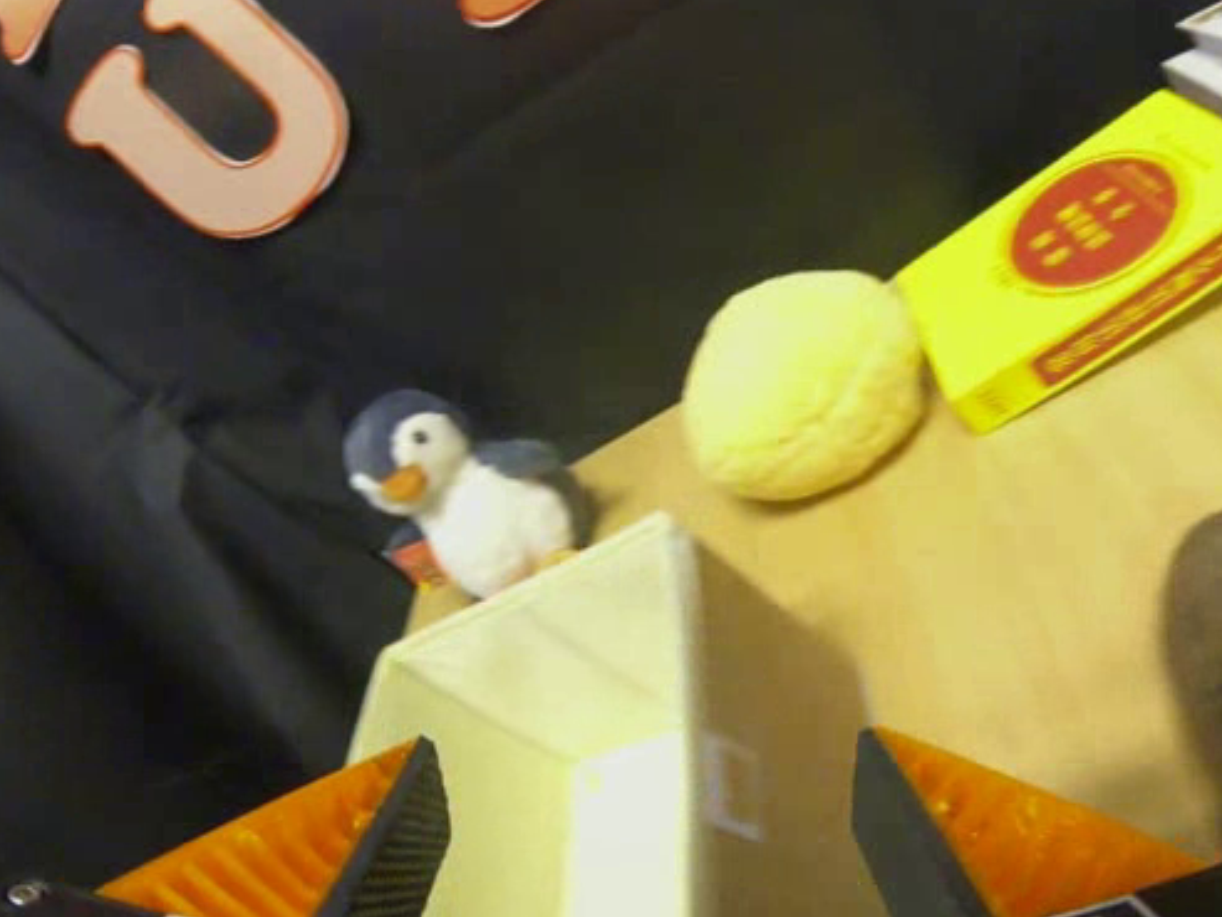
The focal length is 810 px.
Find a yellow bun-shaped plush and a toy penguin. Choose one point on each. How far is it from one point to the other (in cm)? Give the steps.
Yellow bun-shaped plush: at (801, 377), depth ≈ 46.3 cm
Toy penguin: at (492, 494), depth ≈ 60.6 cm
Difference across the image ≈ 22.6 cm
Depth difference = 60.6 - 46.3 = 14.3 cm
Total distance = √(difference across the image² + depth difference²) = √(22.6² + 14.3²) = 26.7 cm
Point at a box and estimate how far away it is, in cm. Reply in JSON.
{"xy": [1176, 197], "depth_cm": 40.5}
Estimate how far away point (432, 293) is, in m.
0.80
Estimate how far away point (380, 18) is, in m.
0.61
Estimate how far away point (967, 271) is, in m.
0.52
